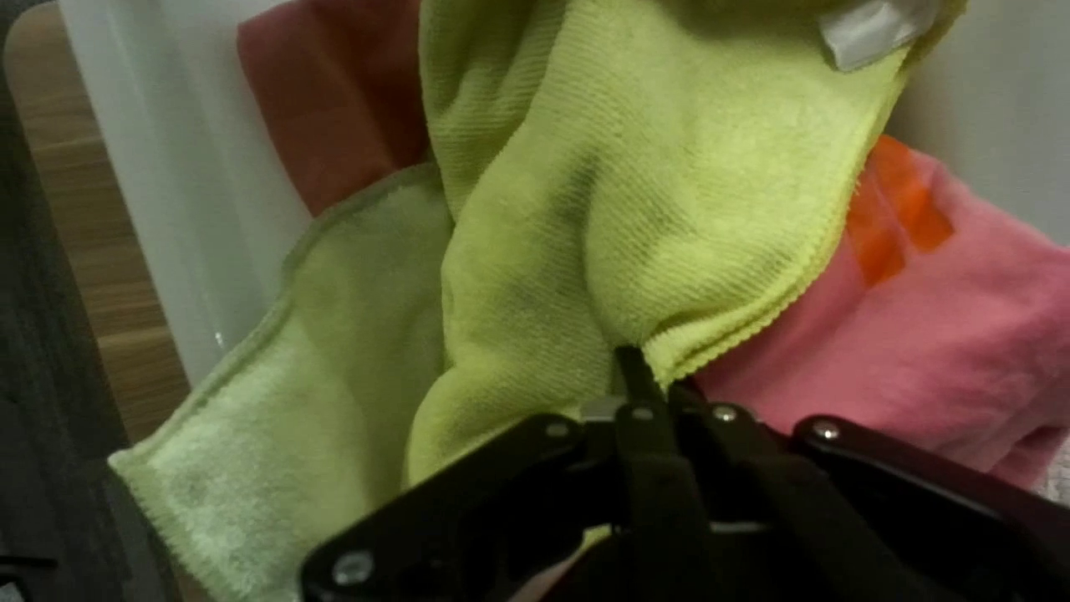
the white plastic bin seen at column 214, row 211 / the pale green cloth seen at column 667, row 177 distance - 12.2 cm
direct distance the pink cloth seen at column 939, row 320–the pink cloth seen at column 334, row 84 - 18.7 cm
